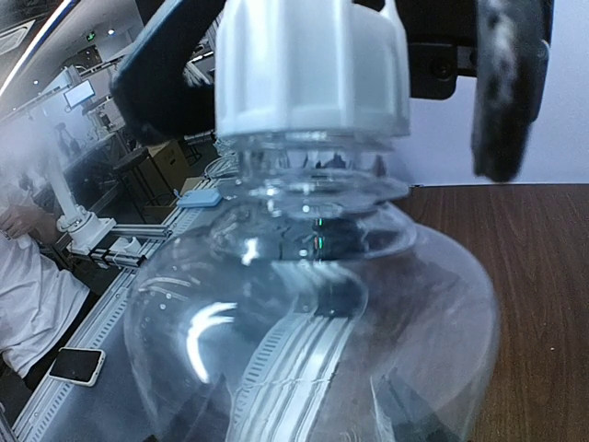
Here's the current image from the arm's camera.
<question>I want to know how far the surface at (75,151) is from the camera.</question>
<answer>2679 millimetres</answer>
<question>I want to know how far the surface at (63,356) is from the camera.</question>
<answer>488 millimetres</answer>
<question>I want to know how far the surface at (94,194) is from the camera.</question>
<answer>2894 millimetres</answer>
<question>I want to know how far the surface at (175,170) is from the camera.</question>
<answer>2678 millimetres</answer>
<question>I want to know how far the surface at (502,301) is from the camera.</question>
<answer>360 millimetres</answer>
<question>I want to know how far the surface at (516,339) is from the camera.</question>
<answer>311 millimetres</answer>
